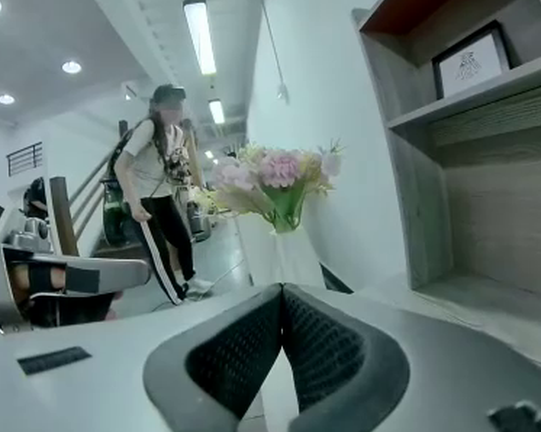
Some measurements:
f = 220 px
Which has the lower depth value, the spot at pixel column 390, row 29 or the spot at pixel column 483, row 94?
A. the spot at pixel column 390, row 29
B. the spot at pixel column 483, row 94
B.
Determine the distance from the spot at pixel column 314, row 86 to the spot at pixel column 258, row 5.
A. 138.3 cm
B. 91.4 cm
A.
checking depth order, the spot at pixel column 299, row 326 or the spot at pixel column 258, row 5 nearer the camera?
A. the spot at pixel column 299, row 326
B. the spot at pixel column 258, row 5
A.
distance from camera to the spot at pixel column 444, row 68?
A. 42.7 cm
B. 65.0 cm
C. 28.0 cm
C.
